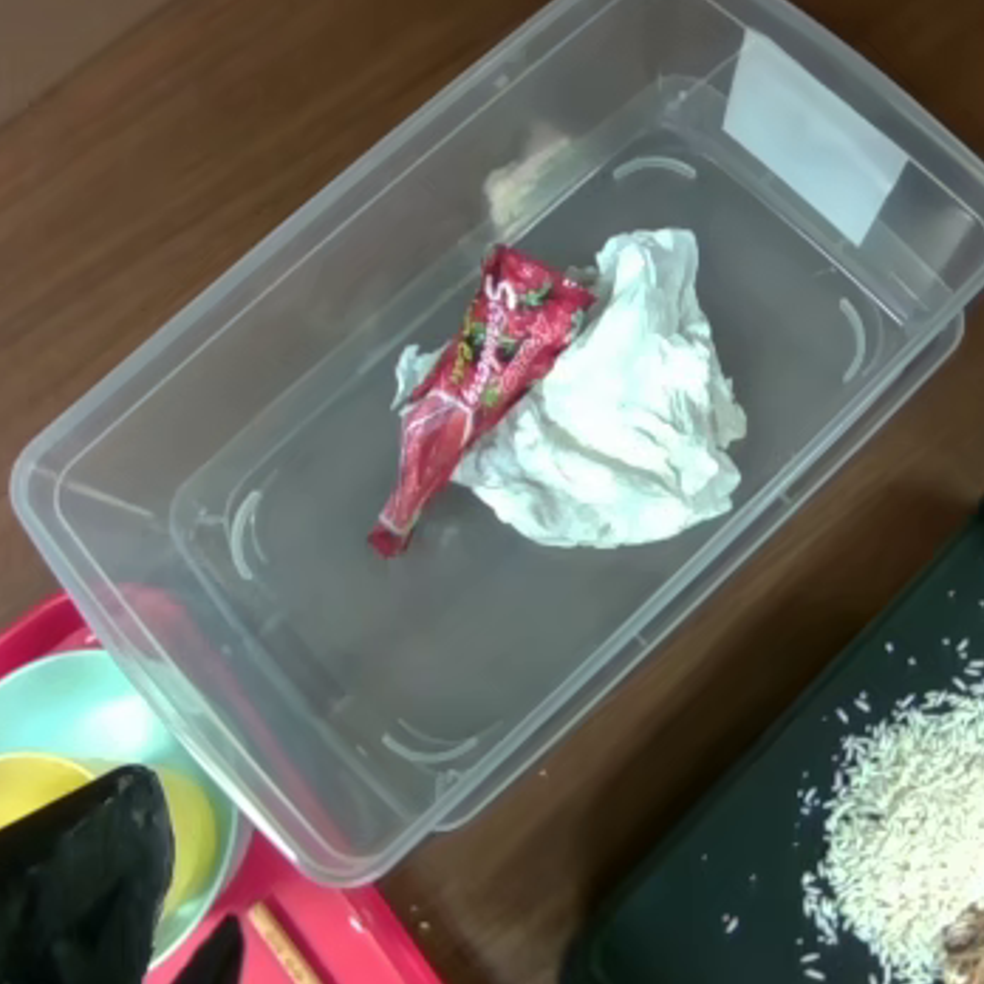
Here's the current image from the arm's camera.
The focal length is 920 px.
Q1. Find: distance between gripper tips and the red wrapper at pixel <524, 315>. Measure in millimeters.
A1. About 304 millimeters

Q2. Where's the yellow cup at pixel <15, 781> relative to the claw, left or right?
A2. Left

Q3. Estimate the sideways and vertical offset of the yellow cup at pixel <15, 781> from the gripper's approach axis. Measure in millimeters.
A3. 214 millimeters left, 164 millimeters down

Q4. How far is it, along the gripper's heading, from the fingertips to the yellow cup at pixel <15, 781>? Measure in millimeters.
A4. About 179 millimeters

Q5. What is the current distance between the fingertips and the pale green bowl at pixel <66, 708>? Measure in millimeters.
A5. About 341 millimeters

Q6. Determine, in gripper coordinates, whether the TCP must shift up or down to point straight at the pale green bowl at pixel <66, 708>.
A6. Down

